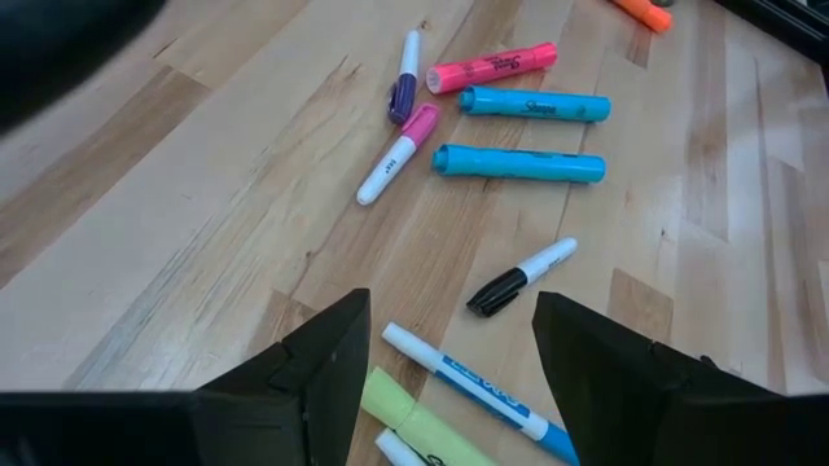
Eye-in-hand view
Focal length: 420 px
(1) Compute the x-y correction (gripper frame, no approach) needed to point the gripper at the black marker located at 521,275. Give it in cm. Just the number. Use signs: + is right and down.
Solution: (4.6, 4.3)
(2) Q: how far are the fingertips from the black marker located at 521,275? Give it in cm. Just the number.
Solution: 13.0
